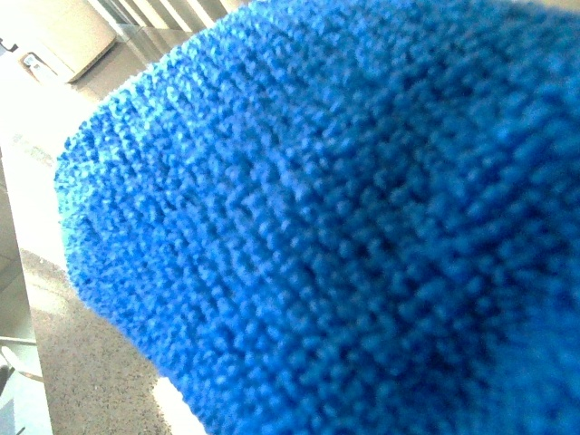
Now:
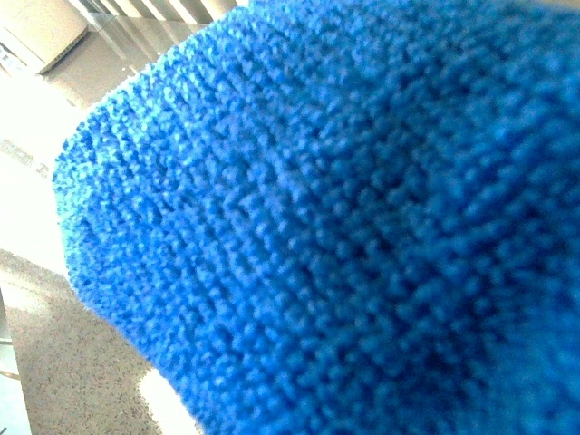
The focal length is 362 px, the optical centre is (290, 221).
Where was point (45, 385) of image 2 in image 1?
[69, 396]
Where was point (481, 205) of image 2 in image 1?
moved
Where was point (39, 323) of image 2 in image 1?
[64, 331]
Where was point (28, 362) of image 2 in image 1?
[52, 371]
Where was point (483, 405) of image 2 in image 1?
moved
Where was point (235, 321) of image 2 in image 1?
moved
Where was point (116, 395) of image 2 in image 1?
[139, 411]
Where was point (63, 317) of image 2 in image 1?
[88, 327]
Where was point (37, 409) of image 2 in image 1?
[61, 420]
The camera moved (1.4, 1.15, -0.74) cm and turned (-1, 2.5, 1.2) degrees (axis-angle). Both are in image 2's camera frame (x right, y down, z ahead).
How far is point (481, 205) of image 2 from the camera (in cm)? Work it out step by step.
Match in image 1: it moved, so can't triangulate
Depth ~ 4.7 cm
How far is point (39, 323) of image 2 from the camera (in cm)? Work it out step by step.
Match in image 1: (64, 331)
Lens distortion: small
Without the rotation = (64, 331) rotated by (1, -2.5, -1.2) degrees = (45, 332)
Parallax in y = 332 - 323 = 9 px, too small to triangulate
Depth ~ 51.0 cm
